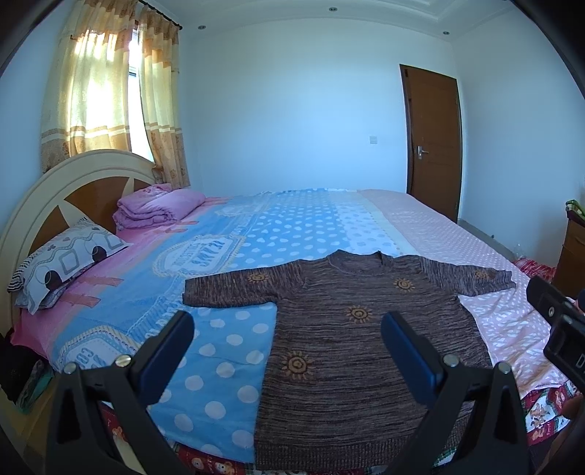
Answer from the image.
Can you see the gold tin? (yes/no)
no
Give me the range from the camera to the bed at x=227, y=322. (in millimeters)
The camera is 428mm from the bed at x=227, y=322.
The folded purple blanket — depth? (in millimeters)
I'd estimate 1127mm.
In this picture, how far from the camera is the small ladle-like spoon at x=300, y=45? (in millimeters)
This image doesn't seem to have a small ladle-like spoon in it.
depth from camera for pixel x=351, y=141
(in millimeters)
Close to 2256mm.
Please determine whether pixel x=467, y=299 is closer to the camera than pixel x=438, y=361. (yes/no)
no
